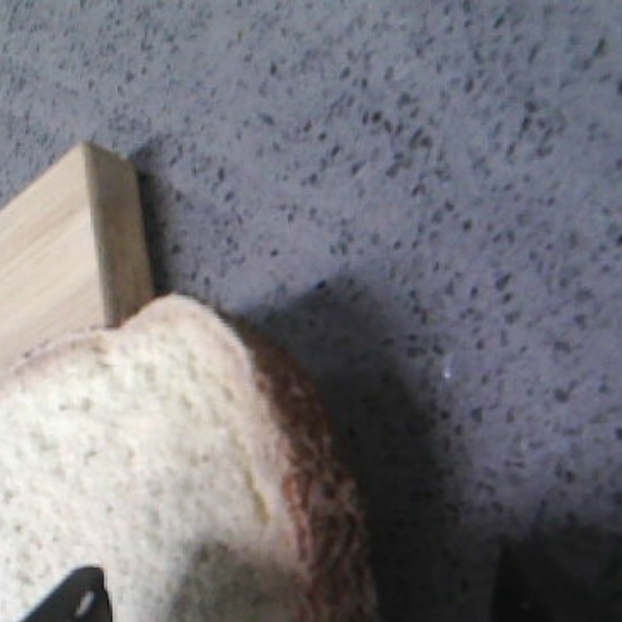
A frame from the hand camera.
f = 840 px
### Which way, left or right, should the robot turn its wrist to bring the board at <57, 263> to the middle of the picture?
left

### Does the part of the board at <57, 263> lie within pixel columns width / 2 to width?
no

